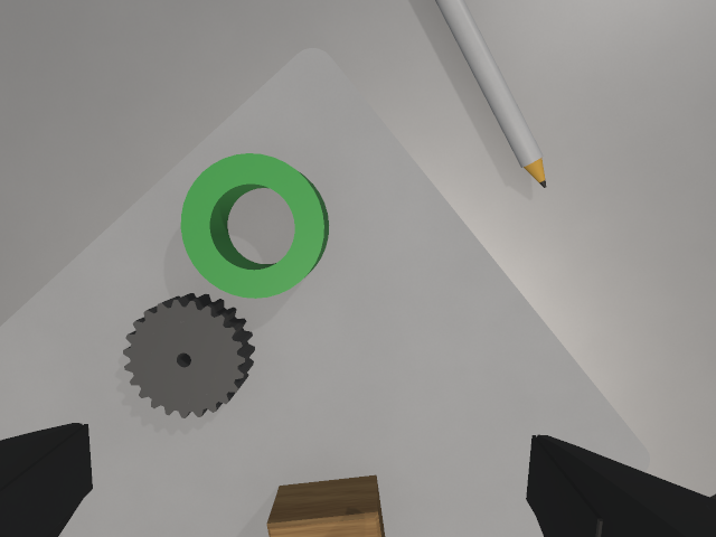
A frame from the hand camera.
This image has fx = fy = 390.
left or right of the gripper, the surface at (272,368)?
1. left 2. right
1
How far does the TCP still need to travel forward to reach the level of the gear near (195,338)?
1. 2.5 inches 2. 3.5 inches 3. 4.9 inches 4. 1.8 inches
1
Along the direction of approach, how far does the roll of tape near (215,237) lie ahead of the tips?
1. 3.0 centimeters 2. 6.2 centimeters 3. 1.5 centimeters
2
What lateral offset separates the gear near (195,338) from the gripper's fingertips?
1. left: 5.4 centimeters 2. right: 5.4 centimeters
1
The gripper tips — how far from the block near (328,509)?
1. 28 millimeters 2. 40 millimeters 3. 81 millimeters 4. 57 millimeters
3
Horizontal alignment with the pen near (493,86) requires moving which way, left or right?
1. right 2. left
1
